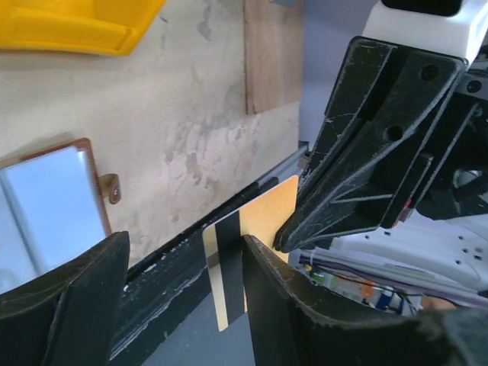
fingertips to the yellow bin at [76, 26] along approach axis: 15.1 cm
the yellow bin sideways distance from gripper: left 7.8 cm
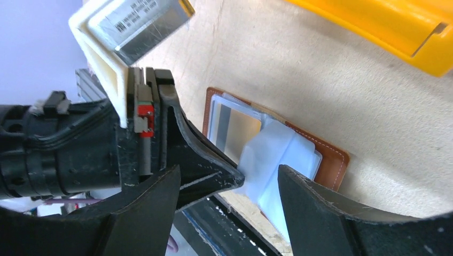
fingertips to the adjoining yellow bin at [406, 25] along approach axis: 2.0 cm
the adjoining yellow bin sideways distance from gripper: right 7.9 cm
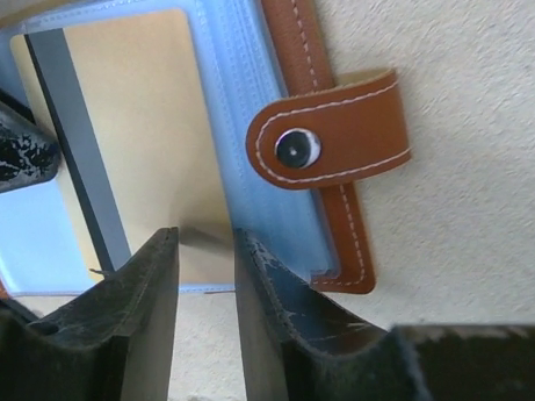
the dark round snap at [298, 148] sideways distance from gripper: right 2.1 cm
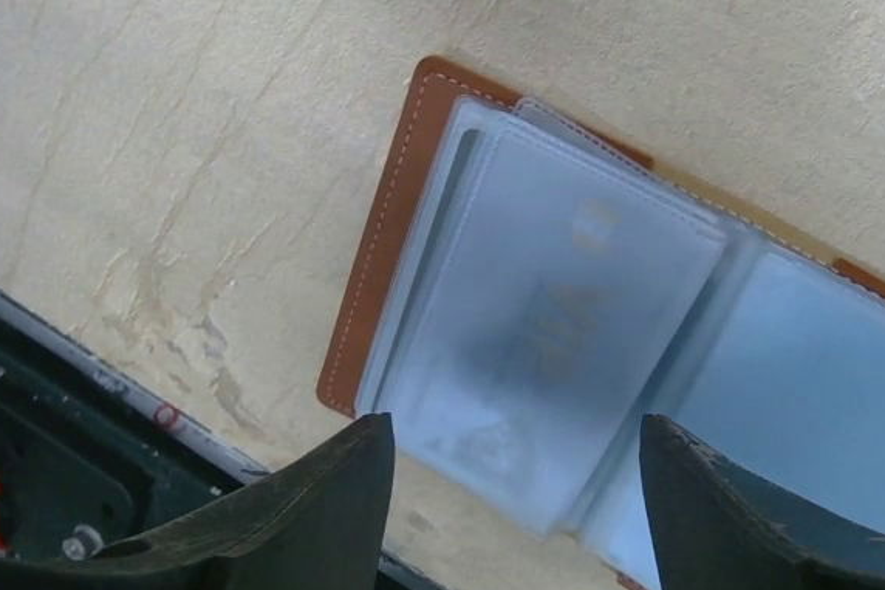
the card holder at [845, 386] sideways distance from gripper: right 6.8 cm
